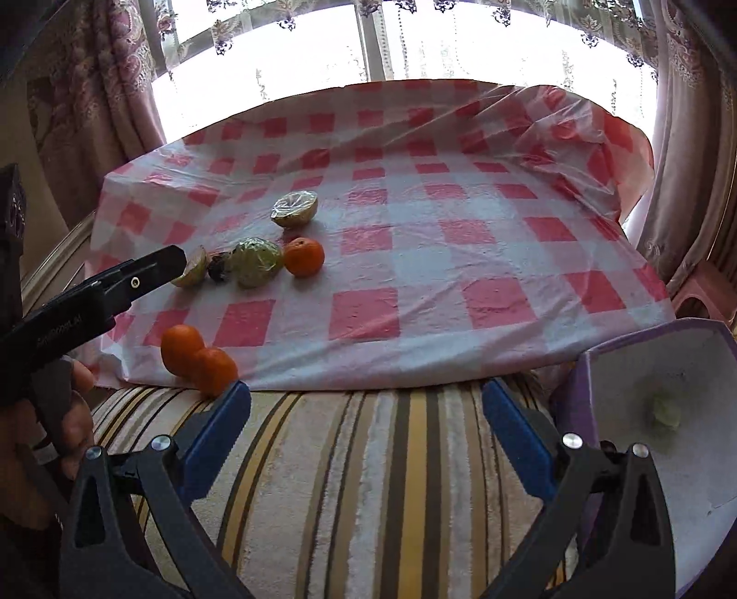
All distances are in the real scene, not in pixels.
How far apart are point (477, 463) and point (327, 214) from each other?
339 mm

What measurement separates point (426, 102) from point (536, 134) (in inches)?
10.80

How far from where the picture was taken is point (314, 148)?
546mm

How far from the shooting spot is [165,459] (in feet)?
0.18

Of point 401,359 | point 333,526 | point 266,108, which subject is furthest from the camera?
point 266,108

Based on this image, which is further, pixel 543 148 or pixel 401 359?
pixel 543 148

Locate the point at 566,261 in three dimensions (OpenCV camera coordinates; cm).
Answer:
(20.9, -4.4, 24.4)

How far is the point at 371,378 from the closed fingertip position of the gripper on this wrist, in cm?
6.2

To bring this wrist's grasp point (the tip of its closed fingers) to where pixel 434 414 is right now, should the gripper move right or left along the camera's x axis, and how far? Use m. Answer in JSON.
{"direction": "right", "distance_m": 0.041}

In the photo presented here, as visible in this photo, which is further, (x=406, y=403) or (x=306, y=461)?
(x=406, y=403)

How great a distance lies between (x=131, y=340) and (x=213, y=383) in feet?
0.63

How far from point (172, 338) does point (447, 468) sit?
218mm

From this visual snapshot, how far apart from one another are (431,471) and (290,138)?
2.189ft

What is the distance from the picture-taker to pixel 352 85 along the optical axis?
518 millimetres

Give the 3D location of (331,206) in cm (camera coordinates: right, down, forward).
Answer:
(-5.1, -13.7, 38.6)

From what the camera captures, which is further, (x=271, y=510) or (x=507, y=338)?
(x=507, y=338)

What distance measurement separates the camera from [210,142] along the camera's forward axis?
1.774 ft

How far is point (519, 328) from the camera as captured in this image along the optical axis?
0.20 m

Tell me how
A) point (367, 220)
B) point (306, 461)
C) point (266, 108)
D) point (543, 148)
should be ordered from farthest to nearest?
point (266, 108)
point (543, 148)
point (367, 220)
point (306, 461)

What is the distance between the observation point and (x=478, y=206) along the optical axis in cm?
33.8

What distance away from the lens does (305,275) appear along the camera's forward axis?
0.894 ft

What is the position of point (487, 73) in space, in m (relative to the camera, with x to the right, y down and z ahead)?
(0.315, -0.603, 0.509)

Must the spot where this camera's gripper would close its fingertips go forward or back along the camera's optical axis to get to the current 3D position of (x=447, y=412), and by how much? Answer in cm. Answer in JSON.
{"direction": "forward", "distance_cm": 3.7}

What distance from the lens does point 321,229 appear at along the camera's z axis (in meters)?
0.34

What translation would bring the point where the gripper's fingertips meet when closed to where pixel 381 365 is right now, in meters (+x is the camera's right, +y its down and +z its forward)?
(0.009, 0.007, 0.065)

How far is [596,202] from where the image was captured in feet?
0.92

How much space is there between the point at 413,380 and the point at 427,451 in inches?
2.25
